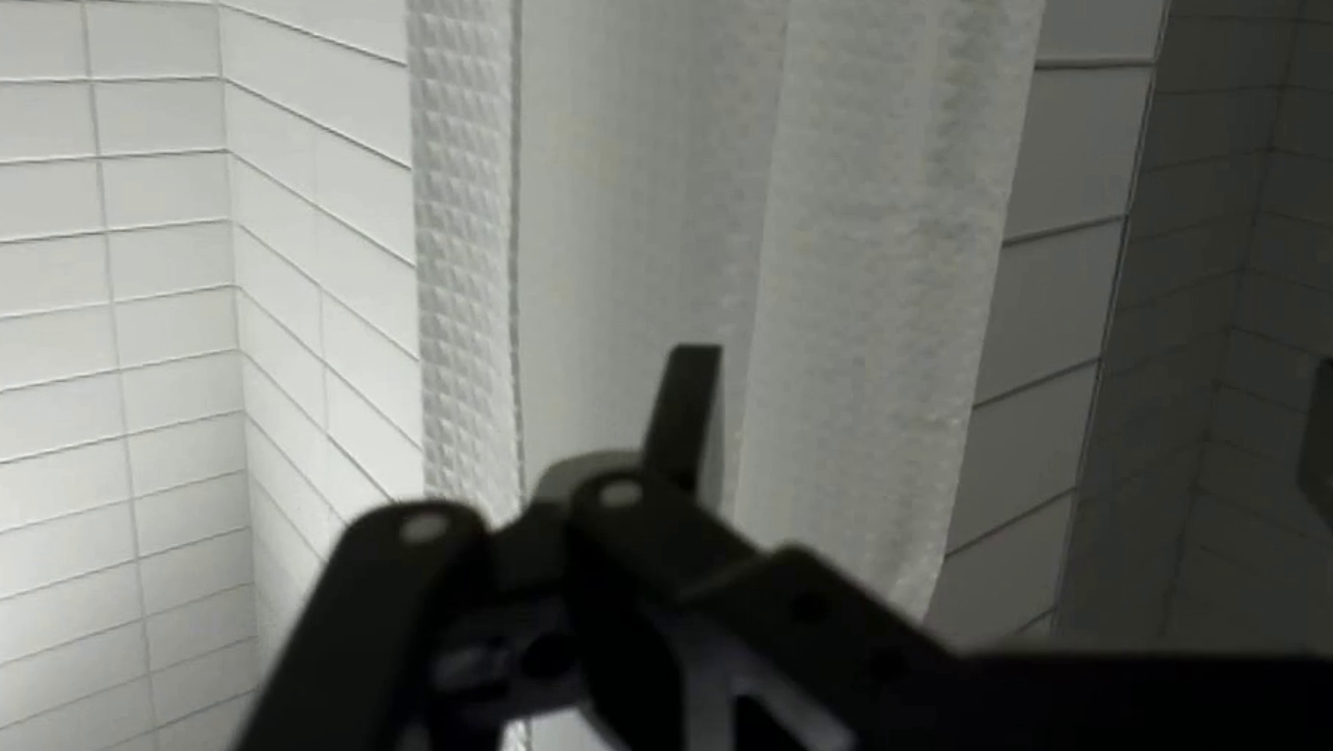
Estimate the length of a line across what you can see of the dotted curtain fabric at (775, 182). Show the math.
Physical size ≈ 20.1 cm
Edges: (417, 182), (1010, 182)
Size in pixels = 1010 - 417 = 593 px
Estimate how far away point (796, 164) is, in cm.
37.7
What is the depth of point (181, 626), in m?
1.215
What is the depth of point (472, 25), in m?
0.304
